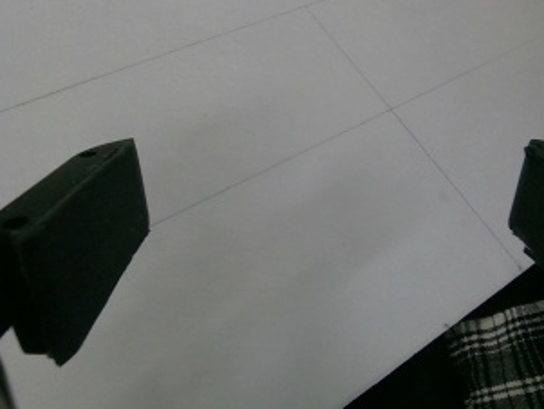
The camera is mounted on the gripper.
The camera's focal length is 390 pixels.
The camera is 18 centimeters above the work surface.
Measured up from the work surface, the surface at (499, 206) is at 0 centimeters.
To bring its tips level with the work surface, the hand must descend 8 centimeters.
